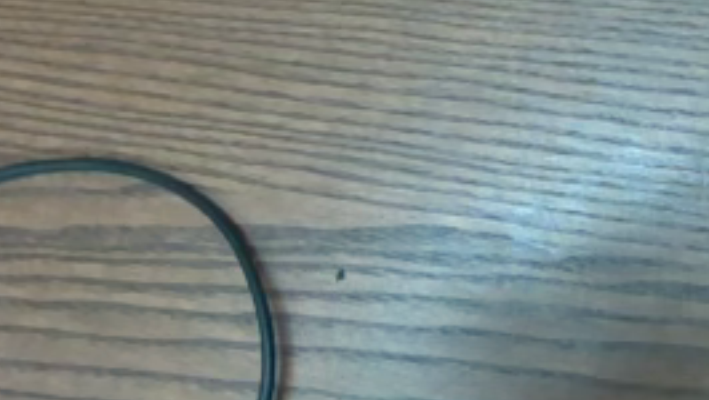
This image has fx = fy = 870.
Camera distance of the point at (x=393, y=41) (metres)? Approximately 0.25m.
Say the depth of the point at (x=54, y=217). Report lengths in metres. Approximately 0.28m.
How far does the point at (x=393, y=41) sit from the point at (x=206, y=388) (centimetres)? Approximately 12cm.
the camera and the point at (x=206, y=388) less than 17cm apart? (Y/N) N.
